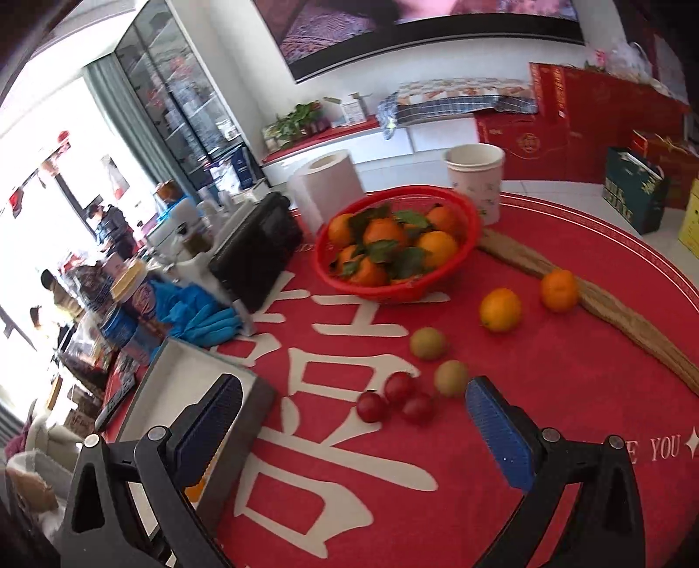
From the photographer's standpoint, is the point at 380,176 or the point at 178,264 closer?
the point at 178,264

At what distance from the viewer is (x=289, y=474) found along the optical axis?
0.18 m

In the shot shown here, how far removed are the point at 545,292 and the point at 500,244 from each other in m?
0.08

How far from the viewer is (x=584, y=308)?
0.555 ft

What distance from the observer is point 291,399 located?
0.23 m

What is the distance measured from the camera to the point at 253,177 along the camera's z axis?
167.4cm

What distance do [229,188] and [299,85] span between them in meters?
0.89

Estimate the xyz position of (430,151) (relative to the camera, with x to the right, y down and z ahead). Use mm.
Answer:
(433, -817, 1293)

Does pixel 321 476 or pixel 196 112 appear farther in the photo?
pixel 196 112

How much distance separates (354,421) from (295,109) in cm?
199.7

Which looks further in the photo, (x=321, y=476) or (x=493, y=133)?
(x=493, y=133)

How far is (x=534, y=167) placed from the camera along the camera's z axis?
0.90 meters

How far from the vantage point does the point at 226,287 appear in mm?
287

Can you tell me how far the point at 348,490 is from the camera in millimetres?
157

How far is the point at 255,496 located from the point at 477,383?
0.654 feet

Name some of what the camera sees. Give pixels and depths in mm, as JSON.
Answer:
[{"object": "red desk", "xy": [546, 385], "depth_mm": 151}]

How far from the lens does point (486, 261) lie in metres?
0.24

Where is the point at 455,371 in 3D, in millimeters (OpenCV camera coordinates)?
(70, 49, 168)
